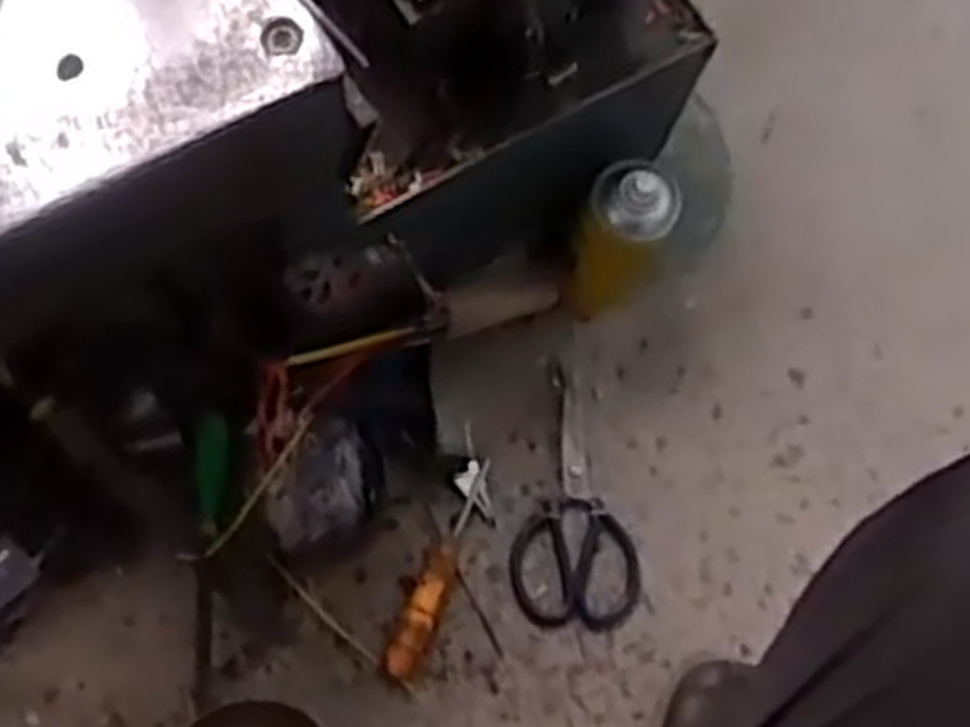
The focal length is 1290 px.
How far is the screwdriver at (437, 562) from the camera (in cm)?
100.6
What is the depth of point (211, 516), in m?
0.971
